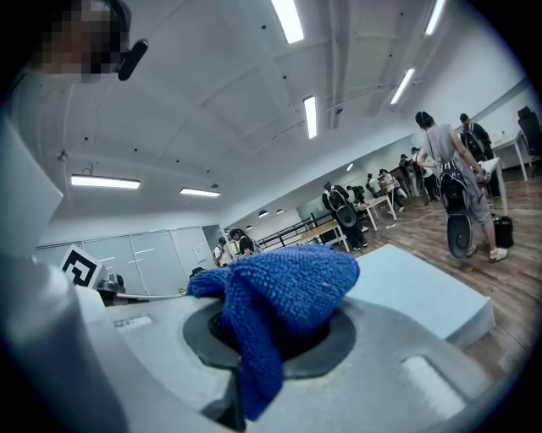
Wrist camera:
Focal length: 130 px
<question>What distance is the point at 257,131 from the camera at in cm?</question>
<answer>Roughly 288 centimetres.</answer>
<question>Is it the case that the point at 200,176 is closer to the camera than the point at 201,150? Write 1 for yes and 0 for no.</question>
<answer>0</answer>
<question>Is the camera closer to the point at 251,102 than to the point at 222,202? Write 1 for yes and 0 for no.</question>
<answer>1</answer>
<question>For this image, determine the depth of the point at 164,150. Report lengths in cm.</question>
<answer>Roughly 210 centimetres.</answer>
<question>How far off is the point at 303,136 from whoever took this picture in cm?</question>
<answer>Roughly 356 centimetres.</answer>
